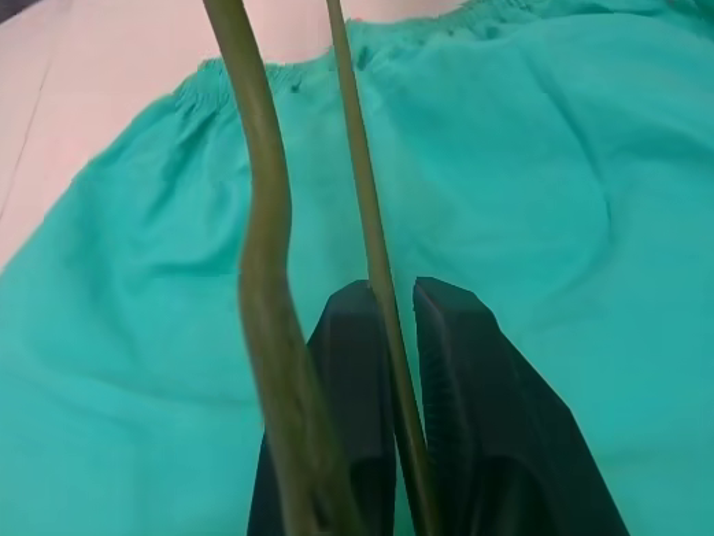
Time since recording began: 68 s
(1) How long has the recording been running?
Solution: 68 seconds
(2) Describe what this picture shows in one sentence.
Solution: Two dark gripper fingers and two long greenish-brown stalks are seen above a teal cloth with a gathered edge, which lies on a pale pinkish surface.
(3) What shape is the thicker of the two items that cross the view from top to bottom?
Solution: It is long and thin with a gentle bend.
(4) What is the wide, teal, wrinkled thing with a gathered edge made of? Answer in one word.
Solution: Fabric
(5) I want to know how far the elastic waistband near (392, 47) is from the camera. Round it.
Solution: The elastic waistband near (392, 47) sits about 0.24 metres away.
